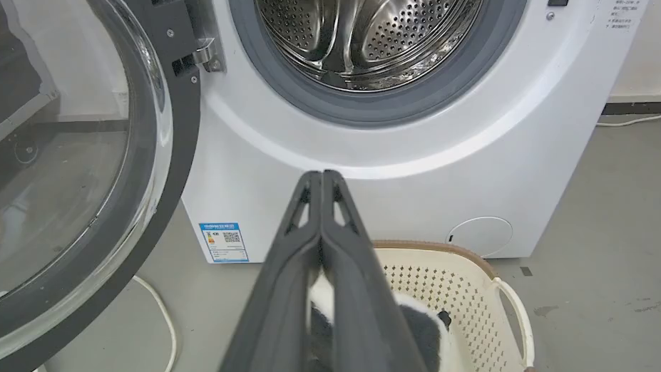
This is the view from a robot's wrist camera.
pixel x=133, y=155 z distance from camera - 0.331 m
sensor-to-pixel x=608, y=78 distance - 0.412 m
far object pixel x=656, y=321 vs pixel x=527, y=6 - pixel x=656, y=321
pixel x=527, y=6 to pixel x=339, y=108 dist - 0.257 m
camera-to-pixel x=339, y=108 distance - 0.477 m
distance from camera to pixel x=617, y=177 - 0.846 m
